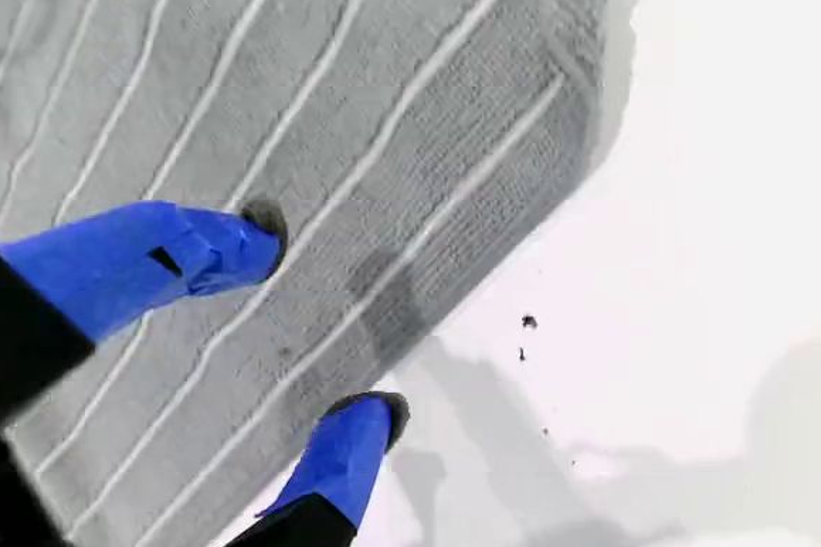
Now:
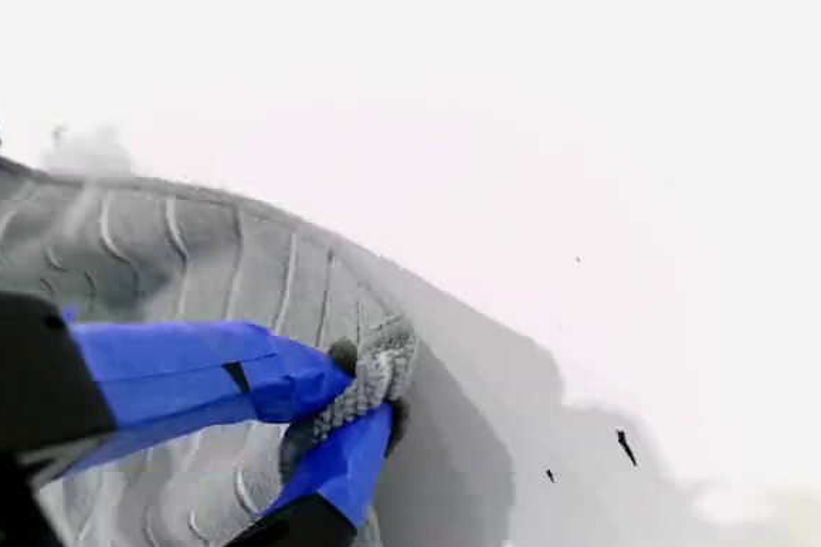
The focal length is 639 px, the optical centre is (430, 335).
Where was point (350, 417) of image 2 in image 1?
moved
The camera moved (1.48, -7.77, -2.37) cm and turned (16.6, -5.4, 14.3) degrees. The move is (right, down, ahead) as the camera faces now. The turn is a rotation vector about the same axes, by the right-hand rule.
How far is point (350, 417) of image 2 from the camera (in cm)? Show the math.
Same point in image 1: it moved, so can't triangulate
Estimated depth ≈ 12.4 cm
